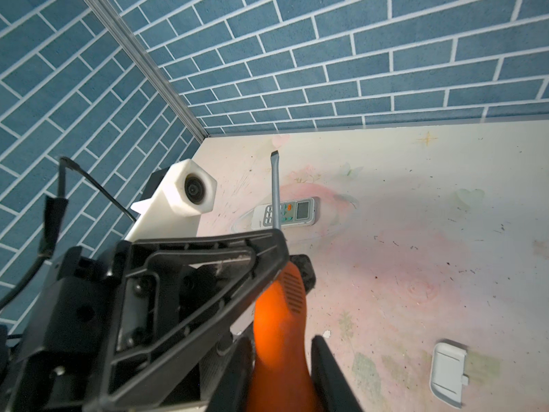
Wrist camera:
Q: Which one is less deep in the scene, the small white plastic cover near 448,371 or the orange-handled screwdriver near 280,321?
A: orange-handled screwdriver
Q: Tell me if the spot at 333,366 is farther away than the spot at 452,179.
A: no
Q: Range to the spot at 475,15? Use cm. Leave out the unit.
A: 33.4
